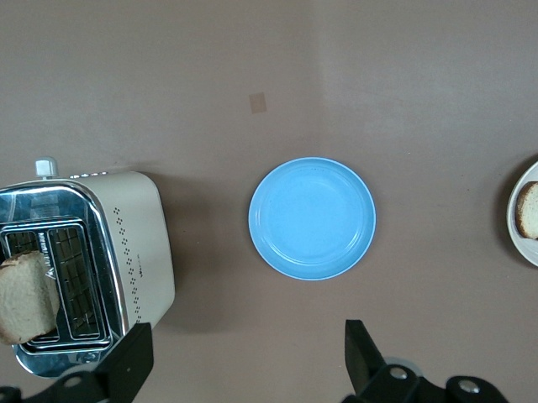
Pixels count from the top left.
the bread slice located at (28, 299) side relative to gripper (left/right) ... Left
